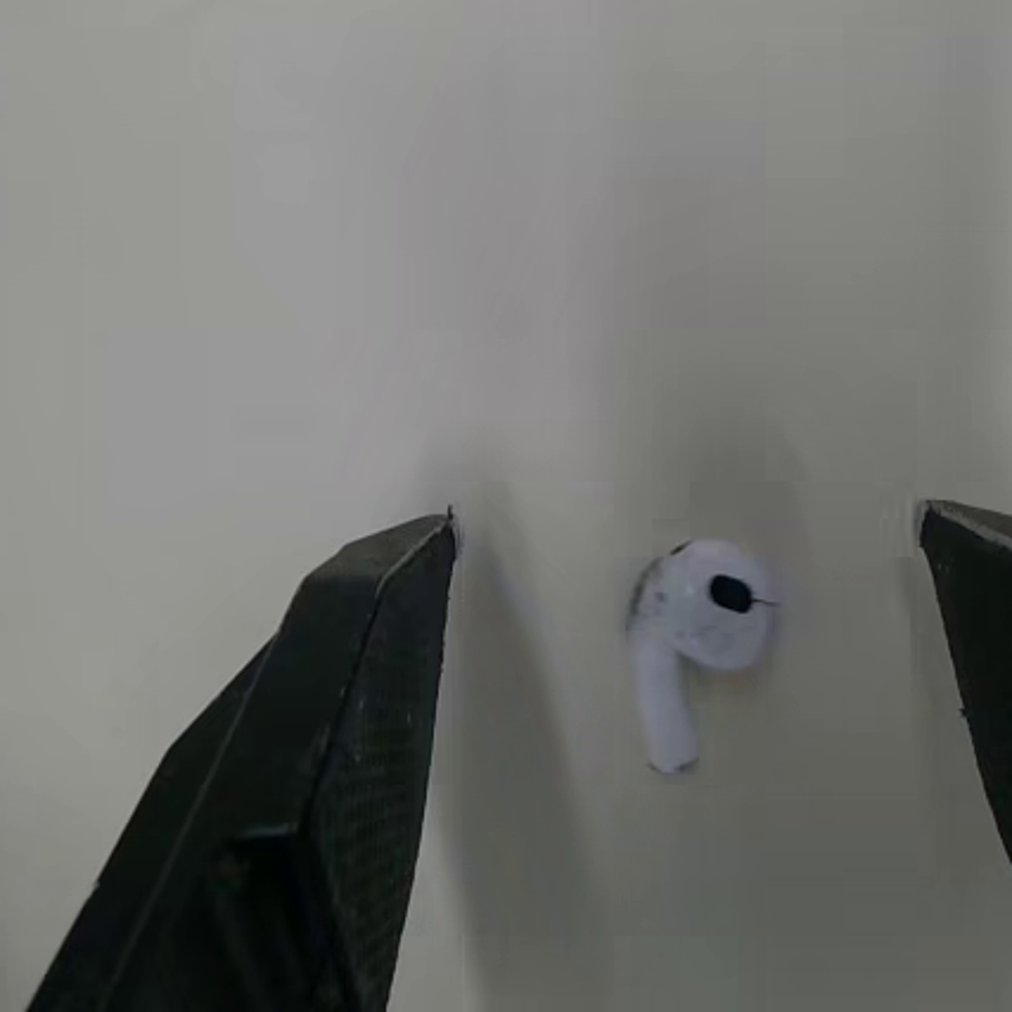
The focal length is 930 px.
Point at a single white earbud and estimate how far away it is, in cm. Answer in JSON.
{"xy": [690, 617], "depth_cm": 10.4}
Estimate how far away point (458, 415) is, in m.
0.11
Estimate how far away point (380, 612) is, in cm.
7.5
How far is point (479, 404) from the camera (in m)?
0.11
